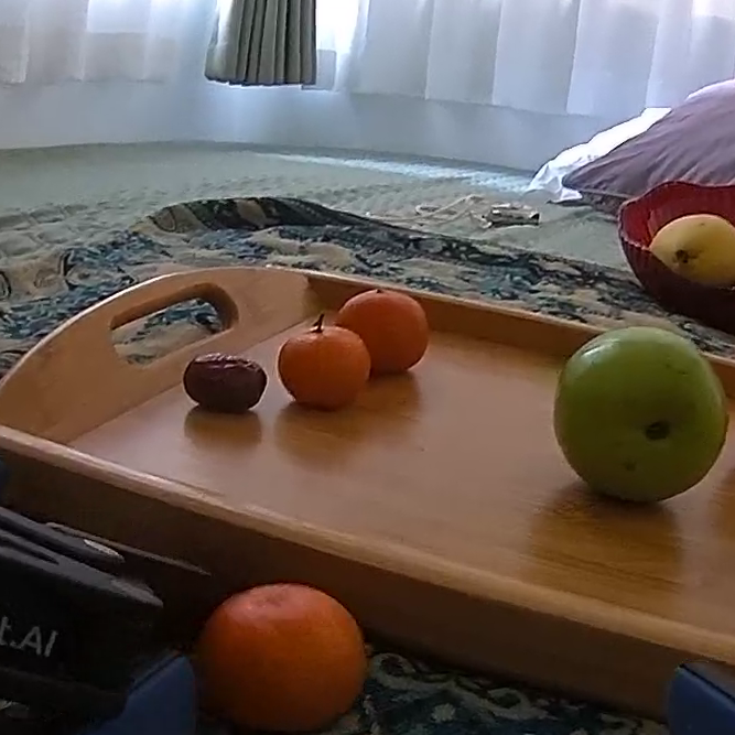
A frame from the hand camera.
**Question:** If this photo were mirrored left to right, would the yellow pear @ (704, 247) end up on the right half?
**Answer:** No

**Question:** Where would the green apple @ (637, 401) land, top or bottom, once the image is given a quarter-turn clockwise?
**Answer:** Bottom

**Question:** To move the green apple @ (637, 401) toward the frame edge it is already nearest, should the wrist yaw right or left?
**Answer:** Left

